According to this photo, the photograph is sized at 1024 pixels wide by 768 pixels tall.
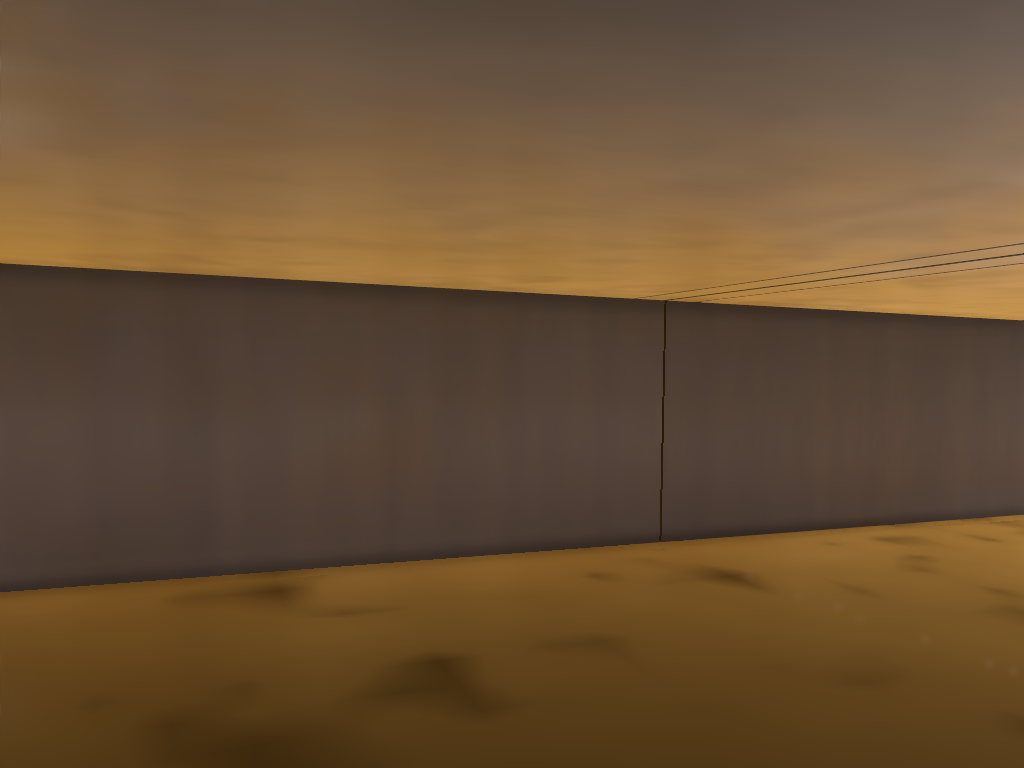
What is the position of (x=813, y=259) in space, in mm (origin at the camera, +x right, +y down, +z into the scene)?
(76, -32, 203)

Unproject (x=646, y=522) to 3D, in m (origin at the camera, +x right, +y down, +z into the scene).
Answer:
(0.055, 0.057, 0.329)

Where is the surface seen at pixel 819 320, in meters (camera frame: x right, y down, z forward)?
(0.138, -0.028, 0.360)

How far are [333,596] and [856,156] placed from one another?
7.74 inches

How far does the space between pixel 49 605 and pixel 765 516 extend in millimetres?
272

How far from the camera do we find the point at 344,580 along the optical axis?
26.4cm

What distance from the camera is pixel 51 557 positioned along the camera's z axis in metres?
0.249

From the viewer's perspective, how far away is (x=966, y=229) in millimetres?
157

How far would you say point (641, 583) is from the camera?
0.875ft

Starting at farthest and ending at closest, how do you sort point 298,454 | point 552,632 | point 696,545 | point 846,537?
1. point 846,537
2. point 696,545
3. point 298,454
4. point 552,632

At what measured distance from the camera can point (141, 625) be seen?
21.5 cm

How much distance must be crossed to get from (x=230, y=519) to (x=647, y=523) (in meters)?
0.162

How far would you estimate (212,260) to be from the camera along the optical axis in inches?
8.90

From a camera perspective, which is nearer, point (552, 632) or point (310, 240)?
point (310, 240)

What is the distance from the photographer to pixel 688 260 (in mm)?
209

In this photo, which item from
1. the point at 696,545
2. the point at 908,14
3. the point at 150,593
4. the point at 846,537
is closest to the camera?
the point at 908,14

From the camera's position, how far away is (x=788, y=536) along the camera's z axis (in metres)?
0.347

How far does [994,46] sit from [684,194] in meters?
0.062

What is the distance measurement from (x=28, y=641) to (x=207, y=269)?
114 millimetres

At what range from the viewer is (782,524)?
0.355m

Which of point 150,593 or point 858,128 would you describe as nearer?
point 858,128

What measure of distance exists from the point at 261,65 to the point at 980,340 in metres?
0.411

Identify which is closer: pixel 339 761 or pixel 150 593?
pixel 339 761
